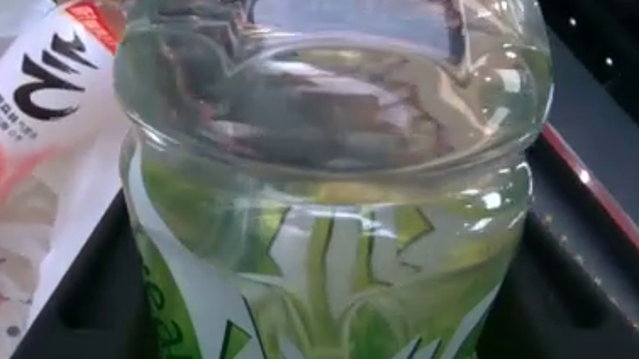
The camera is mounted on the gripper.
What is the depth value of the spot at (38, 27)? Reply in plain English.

I'd say 28.3 centimeters.

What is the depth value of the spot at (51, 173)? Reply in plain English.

I'd say 34.7 centimeters.

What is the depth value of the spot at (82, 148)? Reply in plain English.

I'd say 34.2 centimeters.

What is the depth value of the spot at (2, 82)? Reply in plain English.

I'd say 28.4 centimeters.

